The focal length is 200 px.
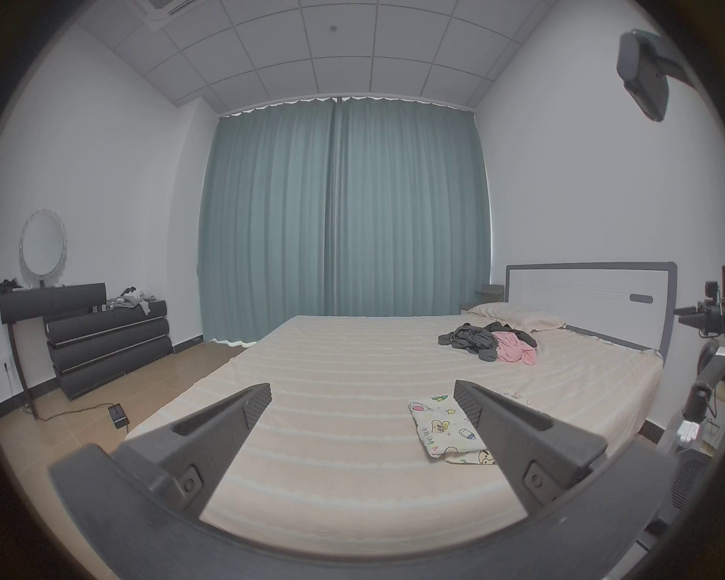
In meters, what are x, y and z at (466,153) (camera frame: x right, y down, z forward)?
(1.221, -1.589, 1.811)

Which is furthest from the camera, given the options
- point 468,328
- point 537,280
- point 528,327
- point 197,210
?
point 197,210

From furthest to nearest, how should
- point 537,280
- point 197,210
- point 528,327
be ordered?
1. point 197,210
2. point 537,280
3. point 528,327

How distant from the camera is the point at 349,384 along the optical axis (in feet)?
1.928

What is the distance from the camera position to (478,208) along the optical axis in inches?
73.85

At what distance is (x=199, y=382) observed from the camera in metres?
0.501

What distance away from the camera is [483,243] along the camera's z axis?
6.305 ft

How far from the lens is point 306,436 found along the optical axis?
14.09 inches

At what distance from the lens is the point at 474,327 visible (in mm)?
852

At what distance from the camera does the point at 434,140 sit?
1.794 meters

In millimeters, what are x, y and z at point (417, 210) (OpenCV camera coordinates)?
(566, -798, 1849)

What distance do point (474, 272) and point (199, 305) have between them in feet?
10.270

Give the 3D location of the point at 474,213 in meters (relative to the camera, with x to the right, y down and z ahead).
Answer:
(1.245, -0.841, 1.881)

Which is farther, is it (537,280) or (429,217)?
(429,217)

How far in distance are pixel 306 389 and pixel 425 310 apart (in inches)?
63.64

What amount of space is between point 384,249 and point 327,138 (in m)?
1.380

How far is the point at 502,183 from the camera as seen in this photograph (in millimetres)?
1594

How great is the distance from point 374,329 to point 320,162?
1.744 meters

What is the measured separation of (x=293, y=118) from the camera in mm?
1737

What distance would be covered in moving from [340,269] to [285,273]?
55.3 cm

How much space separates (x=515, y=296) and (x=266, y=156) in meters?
2.892

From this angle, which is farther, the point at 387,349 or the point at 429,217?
the point at 429,217

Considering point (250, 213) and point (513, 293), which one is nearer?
point (513, 293)
